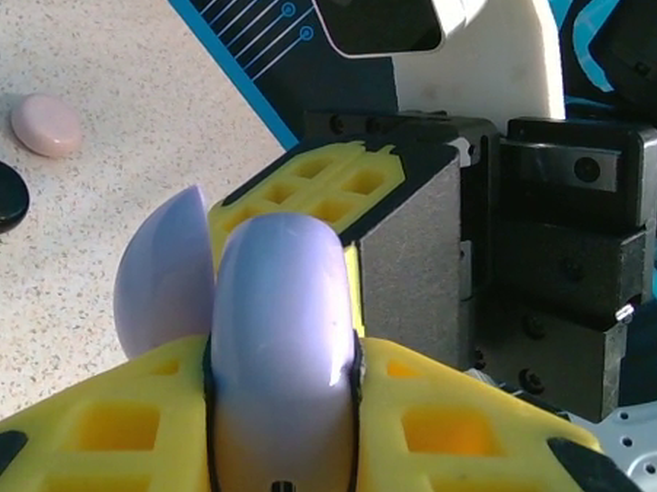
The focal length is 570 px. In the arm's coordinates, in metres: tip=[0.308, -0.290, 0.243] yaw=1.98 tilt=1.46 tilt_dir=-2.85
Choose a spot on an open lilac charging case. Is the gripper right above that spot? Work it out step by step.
Open lilac charging case: pixel (277, 326)
Where the gripper would land: below the picture
Gap right in the picture ~ -0.017 m
Gap up in the picture ~ -0.009 m (as if seen from straight overhead; perspective puts the point's pixel above the landing spot)
Picture right, in the arm's axes = (cos(yaw), sin(yaw)) = (cos(1.98), sin(1.98)) = (-0.398, 0.917)
Picture up, in the arm's axes = (-sin(yaw), cos(yaw)) = (-0.917, -0.398)
Move = gap right * picture right + gap up * picture up = -0.017 * (-0.398, 0.917) + (-0.009) * (-0.917, -0.398) = (0.015, -0.012) m
New position = tip + move = (0.308, -0.290) + (0.015, -0.012) = (0.323, -0.302) m
Distance to move = sqrt(0.015**2 + (-0.012)**2) = 0.019 m
Lined up (within 0.02 m)? 0.019 < 0.02, so yes
